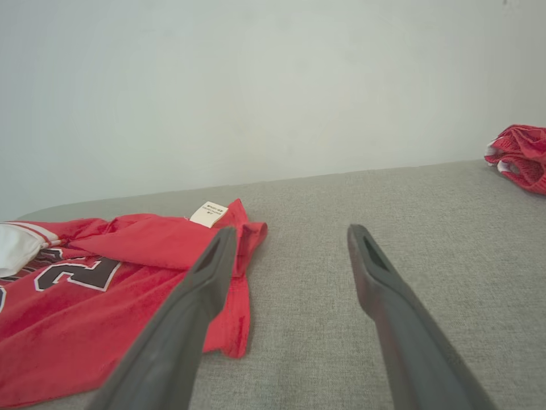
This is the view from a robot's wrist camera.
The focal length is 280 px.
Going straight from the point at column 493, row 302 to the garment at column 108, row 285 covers 31.7 cm.
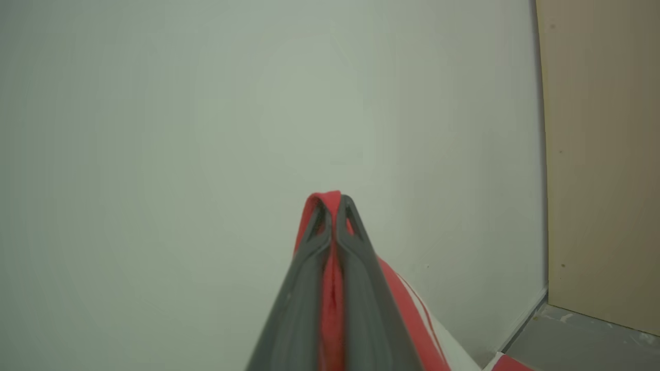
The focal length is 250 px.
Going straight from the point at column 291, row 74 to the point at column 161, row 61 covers 18.5 cm.
